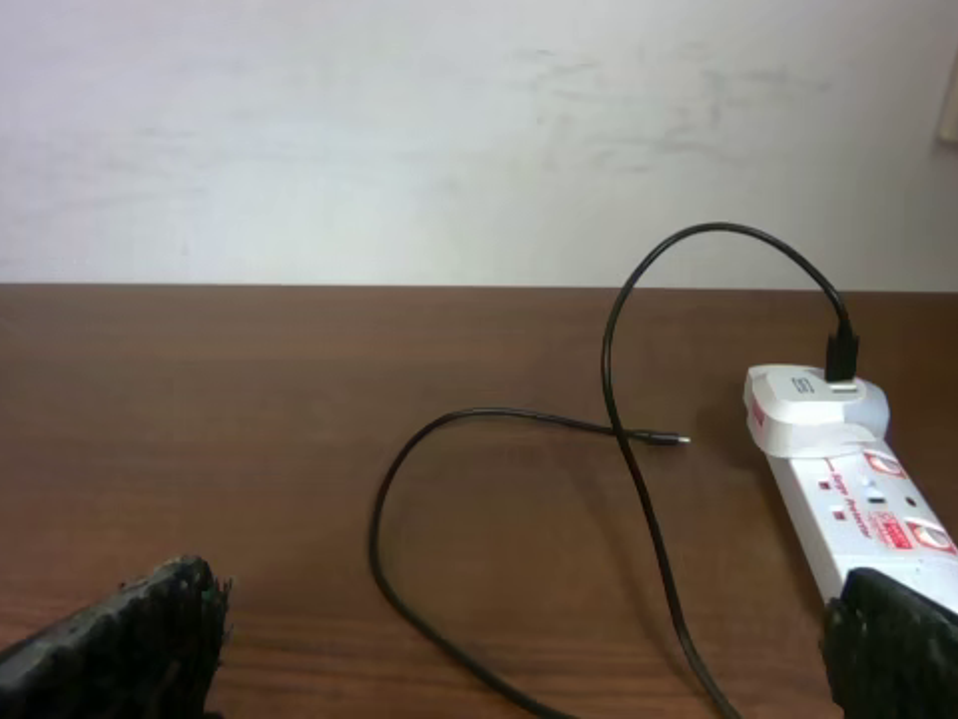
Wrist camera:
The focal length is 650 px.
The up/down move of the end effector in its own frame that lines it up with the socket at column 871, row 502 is 5 in down.
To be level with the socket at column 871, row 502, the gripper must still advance 8 in.
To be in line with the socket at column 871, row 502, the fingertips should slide 7 in right.
